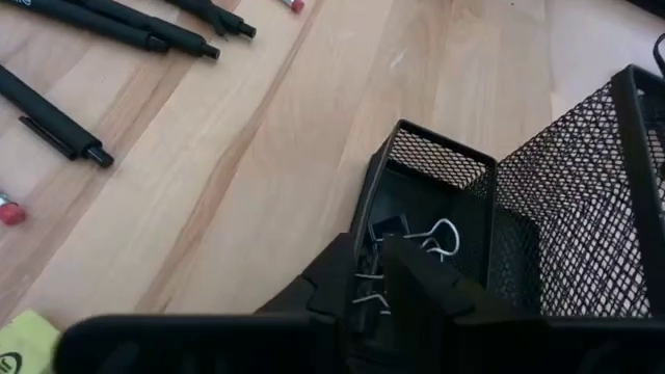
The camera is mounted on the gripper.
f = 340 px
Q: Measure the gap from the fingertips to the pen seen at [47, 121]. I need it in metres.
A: Looks like 0.15 metres.
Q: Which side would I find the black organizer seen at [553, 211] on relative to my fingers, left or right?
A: I'd say right.
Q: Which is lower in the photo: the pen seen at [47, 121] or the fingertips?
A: The fingertips are lower in the photo.
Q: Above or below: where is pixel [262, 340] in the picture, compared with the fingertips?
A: Pixel [262, 340] appears below the fingertips in the picture.
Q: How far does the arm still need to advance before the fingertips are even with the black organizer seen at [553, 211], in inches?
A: Approx. 2 inches.
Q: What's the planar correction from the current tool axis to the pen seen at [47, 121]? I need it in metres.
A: Move the gripper 0.13 metres to the left and 0.03 metres up.
